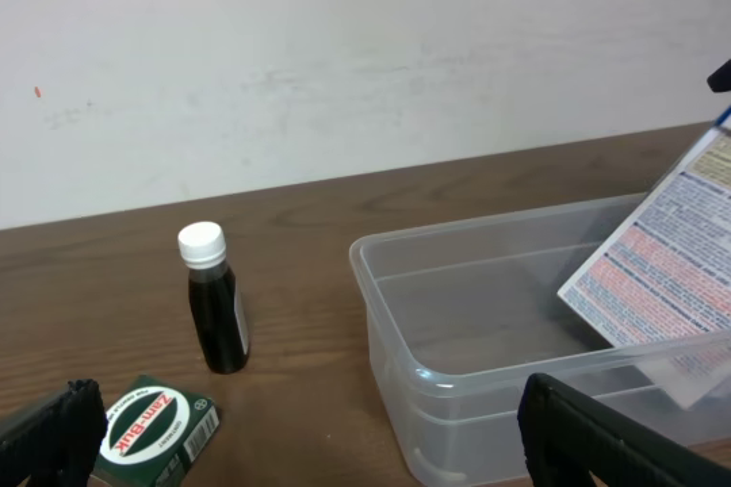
Sideways distance, fingertips to the white cap at <199, 237>? No need to be exact.

left: 7 cm

How far forward is the green Zam-Buk box at <164, 421>, measured from the fingertips along where the gripper points? No need to be exact.

around 13 cm

Is the green Zam-Buk box at <164, 421> right of the gripper or left of it?

left

